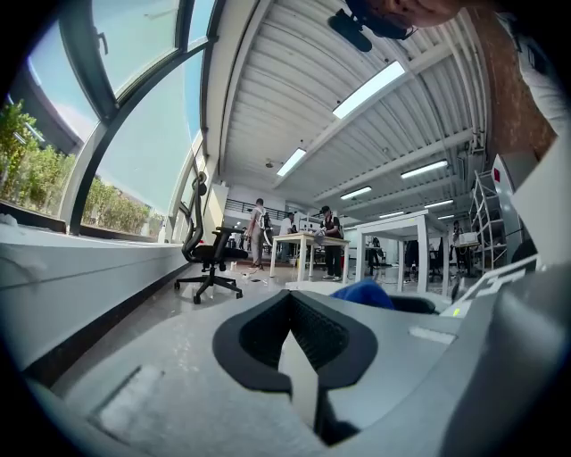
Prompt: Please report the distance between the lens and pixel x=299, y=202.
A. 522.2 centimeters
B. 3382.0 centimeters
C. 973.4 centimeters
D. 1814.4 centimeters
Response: A

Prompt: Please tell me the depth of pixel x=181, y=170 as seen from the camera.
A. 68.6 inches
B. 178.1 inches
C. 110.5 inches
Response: A

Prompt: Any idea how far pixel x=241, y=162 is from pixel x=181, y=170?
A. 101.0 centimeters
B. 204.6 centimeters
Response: B

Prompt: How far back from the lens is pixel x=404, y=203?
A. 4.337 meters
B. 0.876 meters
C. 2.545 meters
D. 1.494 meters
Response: A

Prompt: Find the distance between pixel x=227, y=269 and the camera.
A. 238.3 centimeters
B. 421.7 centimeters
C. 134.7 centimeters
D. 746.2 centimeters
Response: A

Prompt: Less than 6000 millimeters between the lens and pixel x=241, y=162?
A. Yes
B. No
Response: A

